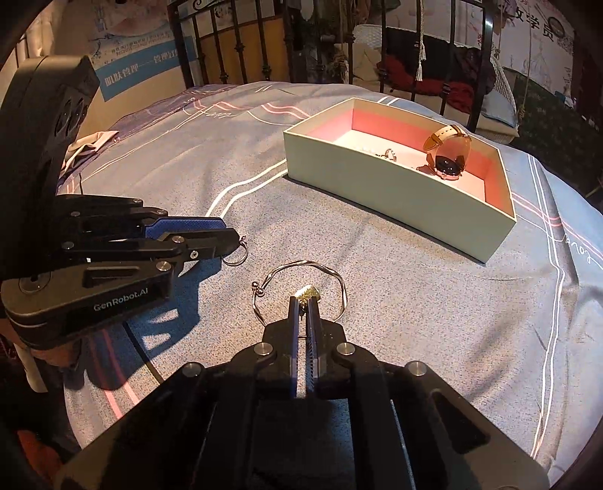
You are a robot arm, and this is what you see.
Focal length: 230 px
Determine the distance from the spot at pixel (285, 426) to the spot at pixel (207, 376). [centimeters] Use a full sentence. The distance from the spot at pixel (285, 426) to the spot at pixel (207, 376) is 5.0 centimeters.
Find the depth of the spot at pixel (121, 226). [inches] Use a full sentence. The depth of the spot at pixel (121, 226) is 4.5 inches.
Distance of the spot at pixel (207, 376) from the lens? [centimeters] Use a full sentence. The range from the camera to the spot at pixel (207, 376) is 6.6 centimeters.
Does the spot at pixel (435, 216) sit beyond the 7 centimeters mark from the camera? yes
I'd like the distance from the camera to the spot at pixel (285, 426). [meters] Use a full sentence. The spot at pixel (285, 426) lies at roughly 0.083 meters from the camera.
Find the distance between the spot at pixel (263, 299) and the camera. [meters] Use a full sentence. The spot at pixel (263, 299) sits 0.133 meters from the camera.
